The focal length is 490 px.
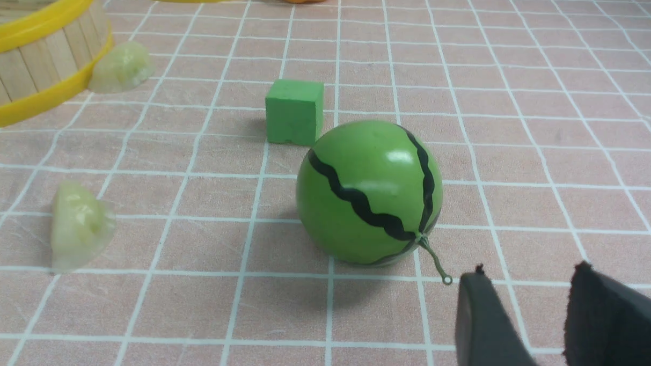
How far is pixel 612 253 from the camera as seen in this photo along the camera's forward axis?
0.28 m

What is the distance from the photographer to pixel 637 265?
277 millimetres

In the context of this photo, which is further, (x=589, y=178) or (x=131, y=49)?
(x=131, y=49)

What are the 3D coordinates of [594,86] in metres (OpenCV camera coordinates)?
(0.232, -0.084, 0.418)

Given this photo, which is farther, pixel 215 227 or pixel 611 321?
pixel 215 227

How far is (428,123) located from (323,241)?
170mm

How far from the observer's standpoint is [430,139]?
36.2cm

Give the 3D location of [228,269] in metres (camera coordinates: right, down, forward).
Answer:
(-0.054, 0.048, 0.272)

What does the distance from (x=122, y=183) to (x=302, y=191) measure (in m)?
0.14

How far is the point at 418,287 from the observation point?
0.26m

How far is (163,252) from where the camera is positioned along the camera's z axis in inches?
11.05

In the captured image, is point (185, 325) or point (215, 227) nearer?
point (185, 325)

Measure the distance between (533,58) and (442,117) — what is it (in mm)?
138

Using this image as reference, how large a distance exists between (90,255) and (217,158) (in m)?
0.10

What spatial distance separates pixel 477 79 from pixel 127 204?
30.0cm

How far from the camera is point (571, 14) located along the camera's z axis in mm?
523

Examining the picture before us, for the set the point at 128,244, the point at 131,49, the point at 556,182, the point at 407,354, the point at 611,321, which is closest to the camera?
the point at 611,321

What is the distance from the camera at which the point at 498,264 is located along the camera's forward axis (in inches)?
10.89

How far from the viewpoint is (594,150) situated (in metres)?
0.35

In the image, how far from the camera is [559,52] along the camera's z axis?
0.46m

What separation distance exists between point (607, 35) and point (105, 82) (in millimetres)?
475

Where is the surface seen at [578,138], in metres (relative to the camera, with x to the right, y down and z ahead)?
(0.191, -0.034, 0.365)

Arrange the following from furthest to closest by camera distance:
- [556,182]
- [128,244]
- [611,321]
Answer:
[556,182]
[128,244]
[611,321]
